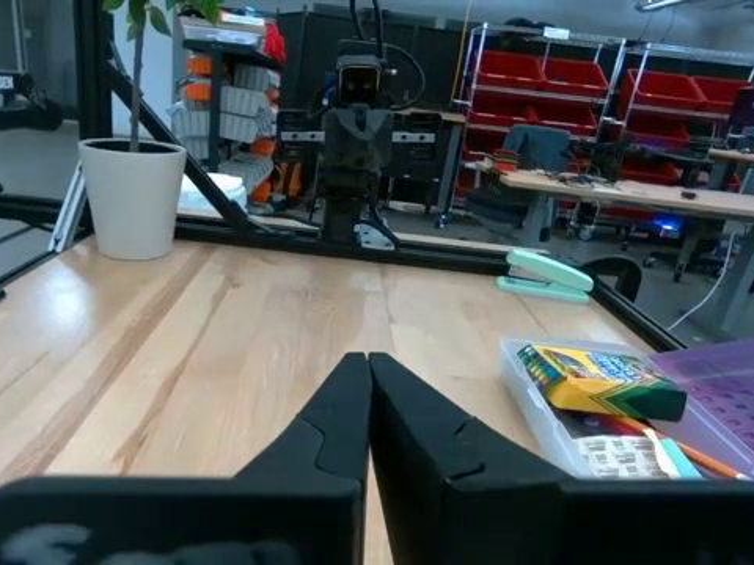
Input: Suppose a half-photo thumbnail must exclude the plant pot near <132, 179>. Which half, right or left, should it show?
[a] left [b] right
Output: [b]
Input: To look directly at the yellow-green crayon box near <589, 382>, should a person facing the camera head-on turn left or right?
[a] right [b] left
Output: [b]
